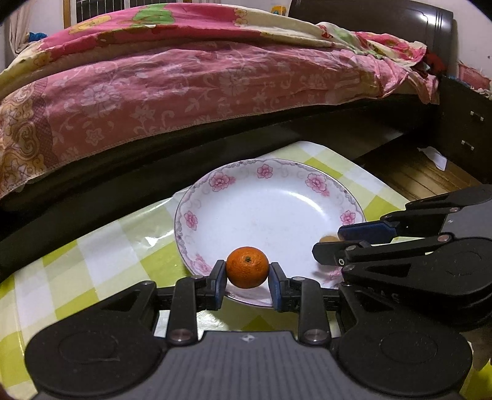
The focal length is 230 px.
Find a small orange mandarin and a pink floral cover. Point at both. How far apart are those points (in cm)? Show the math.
Small orange mandarin: at (246, 266), depth ≈ 14.1 cm
Pink floral cover: at (98, 104), depth ≈ 17.8 cm
Offset in the image plane ≈ 21.0 cm
Depth offset = 17.8 − 14.1 = 3.7 cm
Total distance = √(offset in the image plane² + depth offset²) = √(21.0² + 3.7²) = 21.3 cm
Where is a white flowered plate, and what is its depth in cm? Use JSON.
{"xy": [275, 206], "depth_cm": 25.1}
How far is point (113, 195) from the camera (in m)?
0.226
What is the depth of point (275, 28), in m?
0.308
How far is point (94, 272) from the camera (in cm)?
18.5
